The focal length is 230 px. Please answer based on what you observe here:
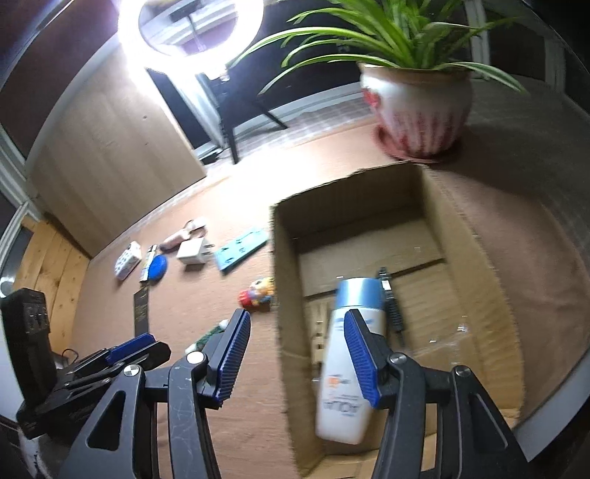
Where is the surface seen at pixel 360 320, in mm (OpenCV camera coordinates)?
(32, 32, 108)

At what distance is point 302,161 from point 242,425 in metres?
0.39

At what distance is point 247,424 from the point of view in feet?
0.61

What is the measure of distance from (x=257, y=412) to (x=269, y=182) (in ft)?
1.10

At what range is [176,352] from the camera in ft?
0.85

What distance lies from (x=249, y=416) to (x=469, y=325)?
234 millimetres

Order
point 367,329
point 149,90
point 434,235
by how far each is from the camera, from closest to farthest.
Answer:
point 367,329 < point 434,235 < point 149,90

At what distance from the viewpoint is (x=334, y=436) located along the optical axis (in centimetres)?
13.4

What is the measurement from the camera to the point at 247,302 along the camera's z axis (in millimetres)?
250

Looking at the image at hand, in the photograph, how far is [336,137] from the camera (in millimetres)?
378

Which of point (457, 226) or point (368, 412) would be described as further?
point (457, 226)

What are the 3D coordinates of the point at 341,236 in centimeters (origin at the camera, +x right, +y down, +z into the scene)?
(5.2, -2.2, 25.7)

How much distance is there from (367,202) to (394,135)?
127 millimetres

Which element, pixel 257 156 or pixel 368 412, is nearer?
pixel 368 412

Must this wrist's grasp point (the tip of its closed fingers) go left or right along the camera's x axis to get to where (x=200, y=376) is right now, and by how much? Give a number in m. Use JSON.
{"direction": "left", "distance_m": 0.035}

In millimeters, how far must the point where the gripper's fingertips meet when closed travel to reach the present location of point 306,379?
83

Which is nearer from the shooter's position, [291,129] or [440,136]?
[440,136]

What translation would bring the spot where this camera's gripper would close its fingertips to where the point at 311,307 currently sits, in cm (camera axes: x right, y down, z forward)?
(1.4, 1.6, 9.9)

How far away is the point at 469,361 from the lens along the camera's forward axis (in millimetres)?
141

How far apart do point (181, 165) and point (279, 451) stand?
0.55m

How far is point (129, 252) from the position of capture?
390mm

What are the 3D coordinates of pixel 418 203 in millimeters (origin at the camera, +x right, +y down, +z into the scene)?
(140, -60, 230)

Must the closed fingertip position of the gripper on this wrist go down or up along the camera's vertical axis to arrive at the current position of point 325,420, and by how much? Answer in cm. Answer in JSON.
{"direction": "down", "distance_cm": 9.2}

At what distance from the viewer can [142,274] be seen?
14.27 inches

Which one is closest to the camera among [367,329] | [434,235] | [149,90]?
[367,329]

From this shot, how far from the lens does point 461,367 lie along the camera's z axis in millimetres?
63

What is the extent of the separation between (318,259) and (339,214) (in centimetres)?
5.7
